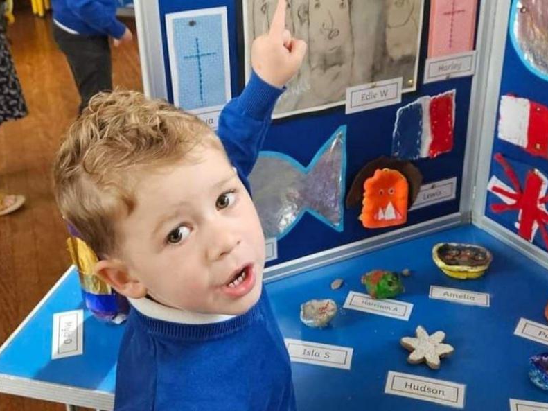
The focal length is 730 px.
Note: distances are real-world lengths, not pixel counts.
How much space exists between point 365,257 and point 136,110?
24.9 inches

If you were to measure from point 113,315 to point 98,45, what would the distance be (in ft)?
4.73

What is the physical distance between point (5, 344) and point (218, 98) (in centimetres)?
47

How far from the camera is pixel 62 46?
230cm

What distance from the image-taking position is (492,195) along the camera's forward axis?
1.26m

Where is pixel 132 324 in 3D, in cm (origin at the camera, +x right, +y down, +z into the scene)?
(-16, 14, 85)

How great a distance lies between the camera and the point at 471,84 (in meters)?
1.18

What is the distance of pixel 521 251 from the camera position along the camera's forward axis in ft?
4.02

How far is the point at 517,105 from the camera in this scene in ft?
3.74

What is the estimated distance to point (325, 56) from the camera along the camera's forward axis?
1048 mm

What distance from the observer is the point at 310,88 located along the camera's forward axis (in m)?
1.06

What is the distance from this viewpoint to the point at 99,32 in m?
2.27

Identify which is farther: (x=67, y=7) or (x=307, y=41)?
(x=67, y=7)

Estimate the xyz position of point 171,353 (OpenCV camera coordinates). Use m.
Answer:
(-0.11, 0.15, 0.76)

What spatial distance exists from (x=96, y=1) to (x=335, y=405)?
1587 mm

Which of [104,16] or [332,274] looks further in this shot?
[104,16]

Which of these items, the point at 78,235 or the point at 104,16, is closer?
the point at 78,235

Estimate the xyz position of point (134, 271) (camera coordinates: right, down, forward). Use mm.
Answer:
(-136, 64, 709)

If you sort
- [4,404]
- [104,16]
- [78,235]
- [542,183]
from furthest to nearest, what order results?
[104,16]
[4,404]
[542,183]
[78,235]

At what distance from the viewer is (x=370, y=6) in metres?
1.04

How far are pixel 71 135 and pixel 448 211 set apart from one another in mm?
782

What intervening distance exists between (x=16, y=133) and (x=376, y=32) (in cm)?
245

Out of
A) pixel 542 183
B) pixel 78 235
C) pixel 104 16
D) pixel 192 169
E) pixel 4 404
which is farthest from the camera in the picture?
pixel 104 16
